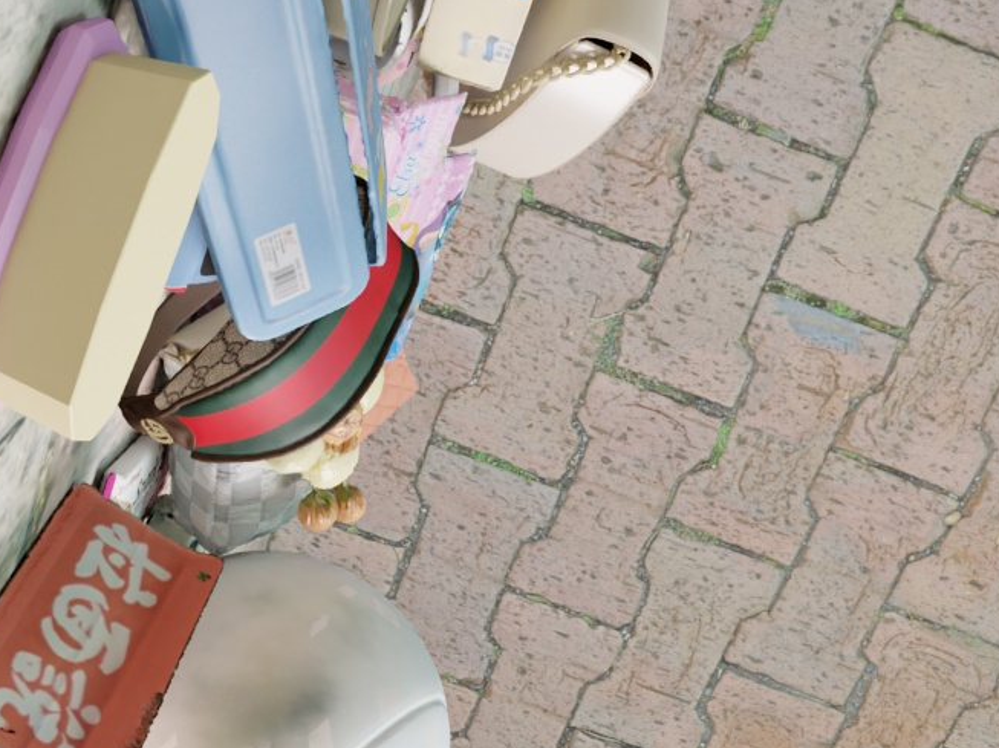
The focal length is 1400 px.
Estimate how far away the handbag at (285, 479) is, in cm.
81.7
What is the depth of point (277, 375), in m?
0.64
